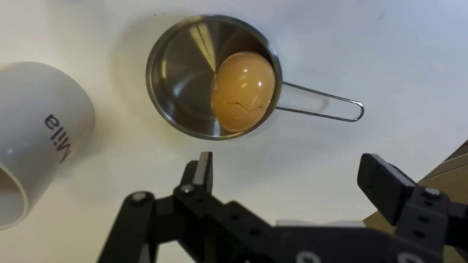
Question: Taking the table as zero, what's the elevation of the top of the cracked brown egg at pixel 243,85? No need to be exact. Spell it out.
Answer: Forty-two millimetres

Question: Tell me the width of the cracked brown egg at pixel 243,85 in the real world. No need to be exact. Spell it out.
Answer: Forty-three millimetres

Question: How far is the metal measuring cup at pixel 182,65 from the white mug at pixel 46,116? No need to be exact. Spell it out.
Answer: One hundred millimetres

